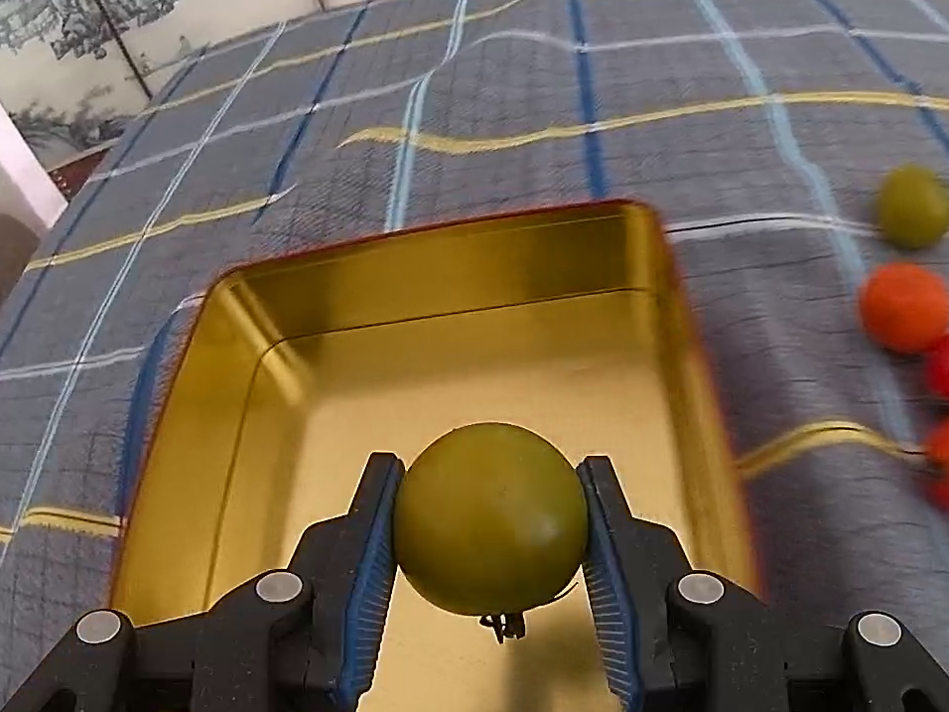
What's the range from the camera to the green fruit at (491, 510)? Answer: About 9.5 cm.
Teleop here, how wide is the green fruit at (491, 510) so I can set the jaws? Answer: About 3.3 cm.
